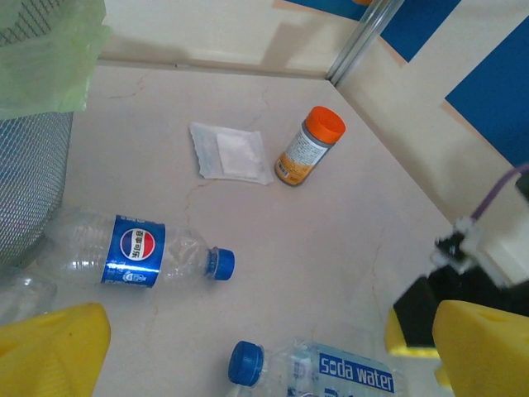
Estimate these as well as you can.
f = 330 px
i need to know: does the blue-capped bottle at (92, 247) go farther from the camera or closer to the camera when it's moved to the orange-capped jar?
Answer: Farther.
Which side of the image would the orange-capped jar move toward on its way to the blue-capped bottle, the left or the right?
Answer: Left.
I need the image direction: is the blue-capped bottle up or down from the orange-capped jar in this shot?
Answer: Down.
